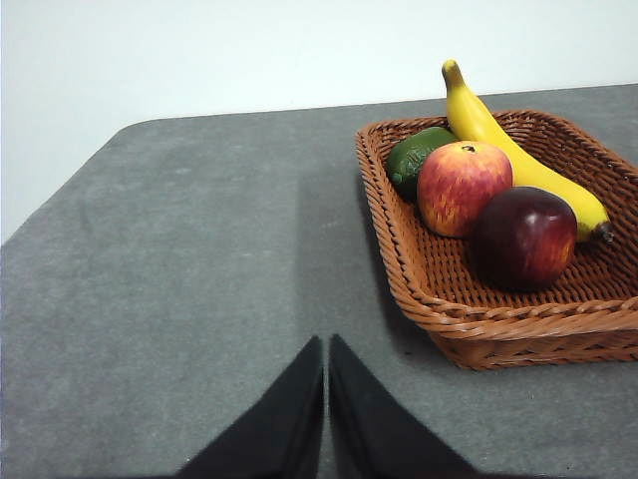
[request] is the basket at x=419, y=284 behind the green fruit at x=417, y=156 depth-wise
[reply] No
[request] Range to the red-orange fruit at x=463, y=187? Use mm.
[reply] 319 millimeters
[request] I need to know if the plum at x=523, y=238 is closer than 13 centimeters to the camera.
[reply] No
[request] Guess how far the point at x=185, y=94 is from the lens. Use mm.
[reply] 682 millimeters
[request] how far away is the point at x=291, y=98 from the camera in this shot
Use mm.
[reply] 699 millimeters
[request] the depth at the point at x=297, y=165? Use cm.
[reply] 52.4 centimeters
